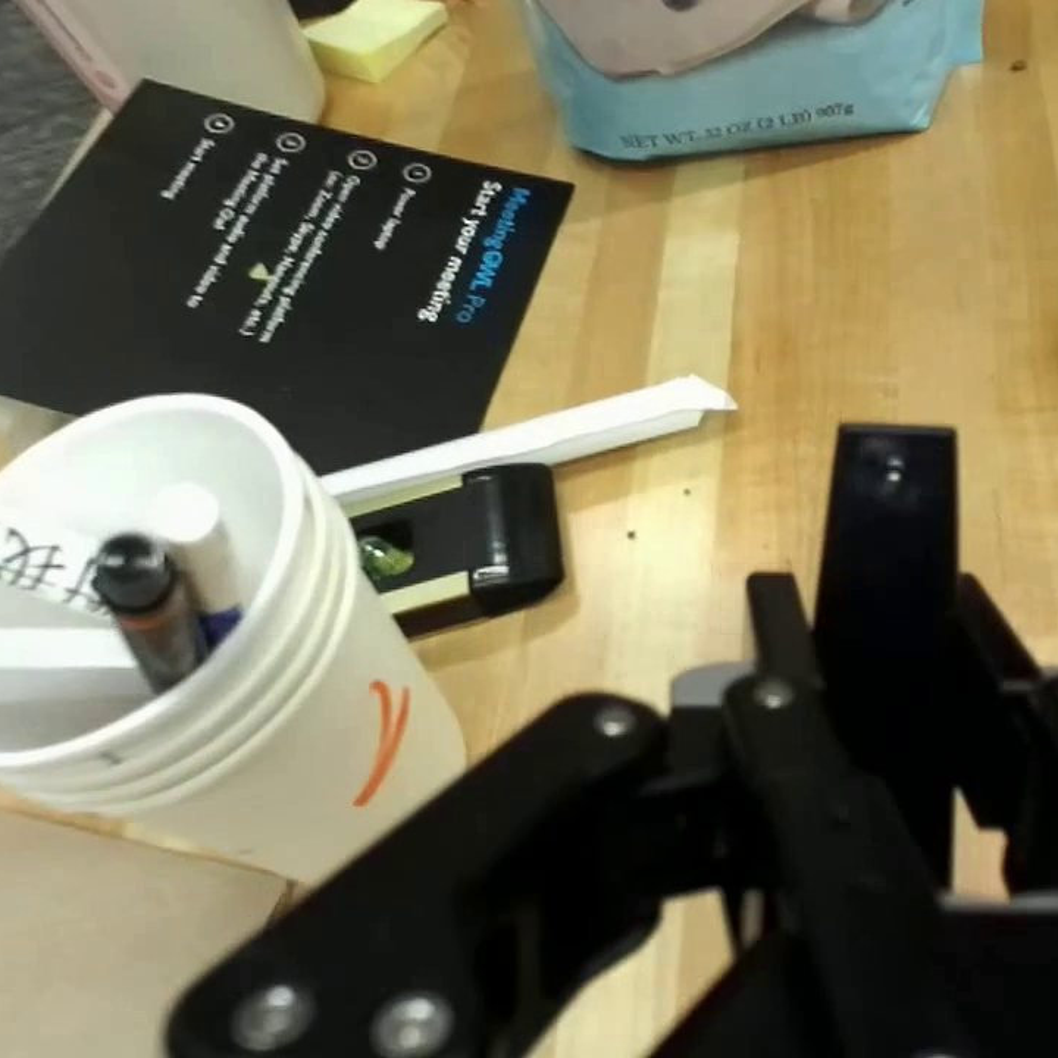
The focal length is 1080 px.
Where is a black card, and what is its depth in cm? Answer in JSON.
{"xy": [322, 293], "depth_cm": 37.9}
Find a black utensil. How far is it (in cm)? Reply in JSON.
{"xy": [892, 501], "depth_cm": 15.2}
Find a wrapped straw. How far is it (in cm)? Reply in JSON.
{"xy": [559, 431], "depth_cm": 32.6}
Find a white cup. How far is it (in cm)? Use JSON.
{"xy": [365, 733], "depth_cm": 22.7}
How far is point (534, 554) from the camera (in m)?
0.306
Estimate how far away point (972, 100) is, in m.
0.398
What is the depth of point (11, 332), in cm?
35.4
